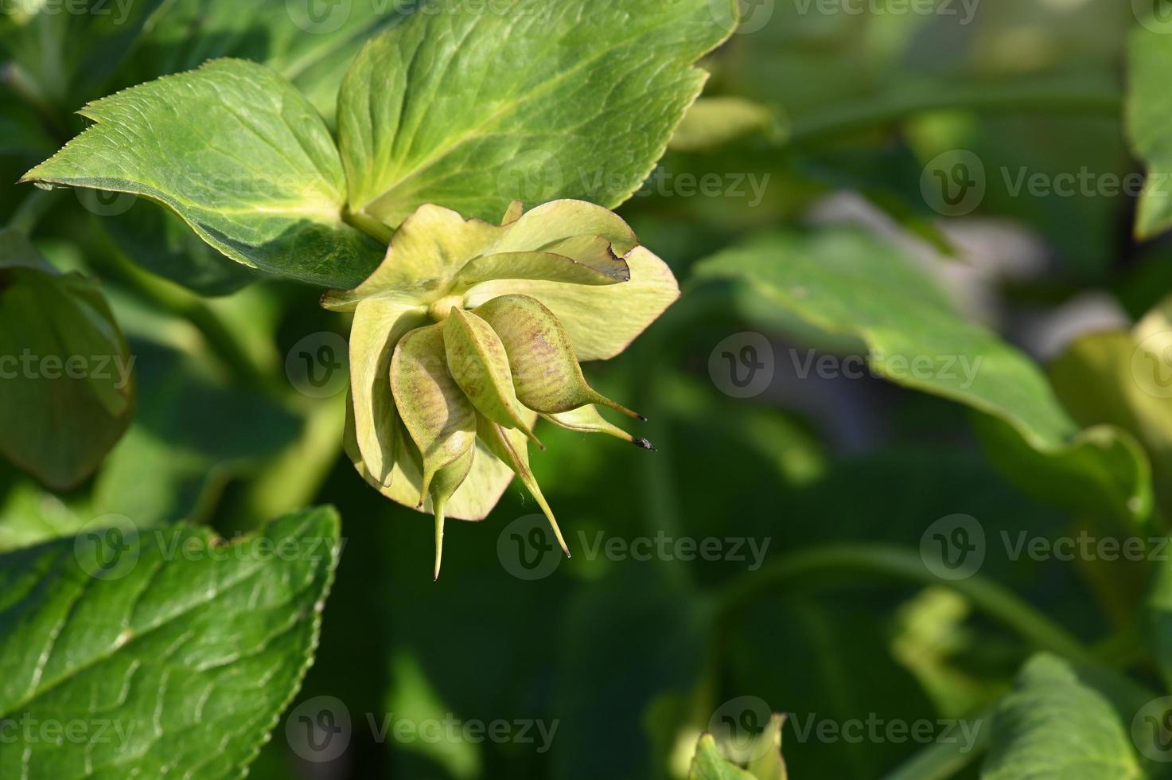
the overlapping leaf seen at (225, 169) vs the green leaf seen at (934, 351), which is further away

The green leaf

is the green seed pod seen at (488, 349) closer than 21 inches to the camera
Answer yes or no.

Yes

Tell me the distance from the viewpoint to the point at (325, 178). [inches]

Around 10.6 inches

Depth of the point at (196, 450) from the viewer, in inches?

Around 14.3 inches

If I'm looking through this camera, how far away is the point at (750, 635), in inches?

Around 15.9 inches

Compute the depth of the point at (124, 636) in camera coordinates. [inches]

Around 11.1 inches

Give the 3D distance separating the point at (750, 635) and the green leaf seen at (934, 351). [inches]

Around 3.8 inches

